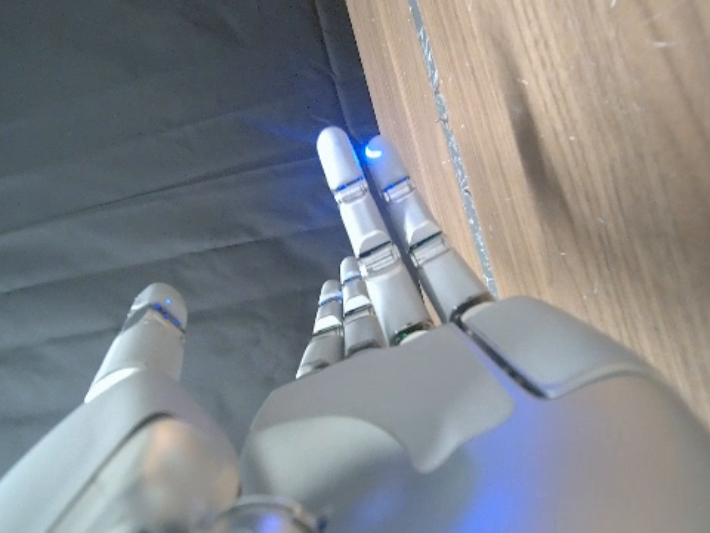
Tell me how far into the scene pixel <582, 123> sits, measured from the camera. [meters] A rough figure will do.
0.14 m
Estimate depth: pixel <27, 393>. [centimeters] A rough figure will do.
47 cm
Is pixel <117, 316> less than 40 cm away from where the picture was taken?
No
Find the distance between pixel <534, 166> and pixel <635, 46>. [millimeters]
68 mm
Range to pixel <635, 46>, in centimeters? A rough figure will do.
11 cm
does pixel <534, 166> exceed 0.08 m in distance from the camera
Yes
